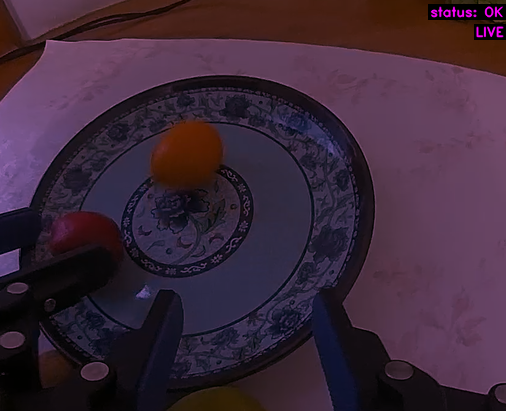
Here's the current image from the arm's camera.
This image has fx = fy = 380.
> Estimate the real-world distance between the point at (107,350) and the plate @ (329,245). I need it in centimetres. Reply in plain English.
Estimated: 10.3cm.
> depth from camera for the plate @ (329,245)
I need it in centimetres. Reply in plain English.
The depth is 15.8cm.
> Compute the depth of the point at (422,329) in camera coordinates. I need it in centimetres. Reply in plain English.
Depth: 14.1cm.
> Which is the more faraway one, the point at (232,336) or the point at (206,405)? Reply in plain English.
The point at (232,336) is the farther one.
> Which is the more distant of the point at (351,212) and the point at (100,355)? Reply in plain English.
The point at (351,212) is the more distant one.
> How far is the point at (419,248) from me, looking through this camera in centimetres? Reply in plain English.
About 16.1cm from the camera.
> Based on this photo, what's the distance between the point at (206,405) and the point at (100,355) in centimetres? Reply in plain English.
5.9cm or so.
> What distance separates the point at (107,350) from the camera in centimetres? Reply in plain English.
Approximately 14.2cm.
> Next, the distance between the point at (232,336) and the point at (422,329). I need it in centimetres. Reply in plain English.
About 7.8cm apart.
